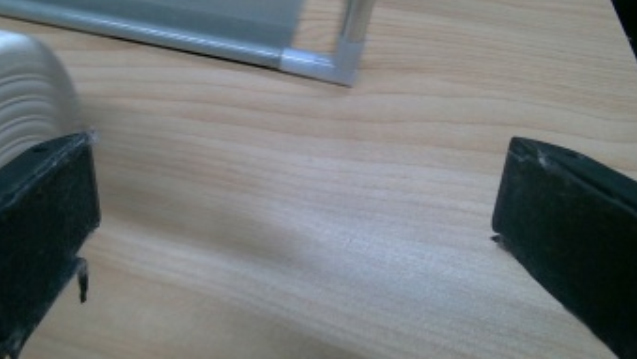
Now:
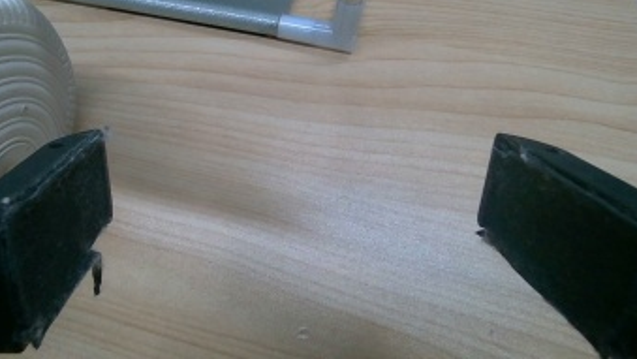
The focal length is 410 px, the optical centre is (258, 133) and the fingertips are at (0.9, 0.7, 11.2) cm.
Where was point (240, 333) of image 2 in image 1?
out of view
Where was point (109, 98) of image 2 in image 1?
[113, 129]
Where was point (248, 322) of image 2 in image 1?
out of view
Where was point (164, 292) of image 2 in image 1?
[168, 330]
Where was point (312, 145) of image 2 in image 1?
[314, 180]
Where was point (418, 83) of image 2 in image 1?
[417, 118]
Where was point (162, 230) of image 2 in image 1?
[166, 266]
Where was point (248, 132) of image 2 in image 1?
[251, 166]
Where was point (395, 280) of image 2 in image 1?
[396, 319]
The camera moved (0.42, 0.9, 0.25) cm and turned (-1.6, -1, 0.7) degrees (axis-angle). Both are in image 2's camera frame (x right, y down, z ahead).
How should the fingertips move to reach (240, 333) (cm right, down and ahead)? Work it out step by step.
Match in image 1: out of view, so can't triangulate
Depth ≈ 12.4 cm
Right of the camera = (x − centre x) × depth ÷ focal length = (240 − 258) × 12.4 ÷ 410 = -0.5 cm
Down from the camera = (y − centre y) × depth ÷ focal length = (333 − 133) × 12.4 ÷ 410 = 6.0 cm
Offset = (right, down, depth) − fingertips = (-0.5, 6.0, 12.4) − (0.9, 0.7, 11.2) = (-1.4, 5.3, 1.2) cm
If I closed now, would that point be between the fingertips? no
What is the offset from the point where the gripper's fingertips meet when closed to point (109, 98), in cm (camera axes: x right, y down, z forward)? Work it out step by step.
Match in image 1: (113, 129)
Lens distortion: small
Without the rotation = (113, 129) rotated by (1.6, 1, -0.7) degrees = (121, 119)
Parallax in y = 119 − 98 = 21 px
Pixels from centre = 119 − 133 = -14 px
Depth = (focal length × move down − pixels from centre × move ahead) ÷ parallax = (410 × 0.9 − (-14) × 0.25) ÷ 21 = (369 − (-3.5)) ÷ 21 = 372.5 ÷ 21 = 17.7 cm
Right of the camera = (x − centre x) × depth ÷ focal length = (109 − 258) × 17.7 ÷ 410 = -6.4 cm
Down from the camera = (y − centre y) × depth ÷ focal length = (98 − 133) × 17.7 ÷ 410 = -1.5 cm
Offset = (right, down, depth) − fingertips = (-6.4, -1.5, 17.7) − (0.9, 0.7, 11.2) = (-7.3, -2.2, 6.5) cm
If I closed now, would that point be between the fingertips? no
